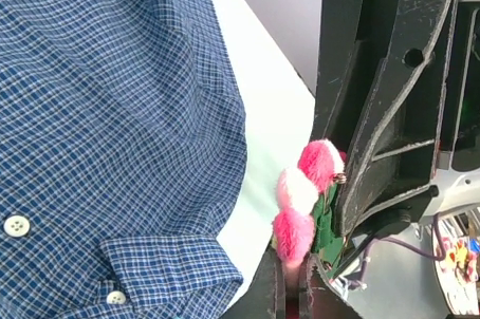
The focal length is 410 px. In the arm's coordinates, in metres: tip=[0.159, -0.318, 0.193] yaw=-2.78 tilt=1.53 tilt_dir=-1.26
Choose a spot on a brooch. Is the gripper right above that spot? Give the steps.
Brooch: pixel (301, 204)
Spot straight below the gripper: (293, 263)
Gap right in the image ≈ -0.019 m
Gap up in the image ≈ 0.007 m
Image right, in the arm's axes = (cos(yaw), sin(yaw)) = (cos(-2.78), sin(-2.78)) = (-0.935, -0.354)
Image up, in the arm's axes = (-sin(yaw), cos(yaw)) = (0.354, -0.935)
Move = gap right × image right + gap up × image up = -0.019 × (-0.935, -0.354) + 0.007 × (0.354, -0.935) = (0.020, 0.000) m
New position = tip + move = (0.159, -0.318) + (0.020, 0.000) = (0.179, -0.318) m
Distance to move = √(0.020² + 0.000²) = 0.02000 m
Lined up (within 0.02 m)? 0.02000 ≥ 0.02, so no
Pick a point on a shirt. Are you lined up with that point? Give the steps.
Shirt: pixel (84, 136)
Spot straight below the gripper: (293, 263)
Gap right in the image ≈ -0.040 m
Gap up in the image ≈ 0.148 m
Image right, in the arm's axes = (cos(yaw), sin(yaw)) = (cos(-2.78), sin(-2.78)) = (-0.935, -0.354)
Image up, in the arm's axes = (-sin(yaw), cos(yaw)) = (0.354, -0.935)
Move = gap right × image right + gap up × image up = -0.040 × (-0.935, -0.354) + 0.148 × (0.354, -0.935) = (0.090, -0.124) m
New position = tip + move = (0.159, -0.318) + (0.090, -0.124) = (0.249, -0.442) m
Distance to move = √(0.090² + (-0.124)²) = 0.153 m
Lined up (within 0.02 m)? 0.153 ≥ 0.02, so no
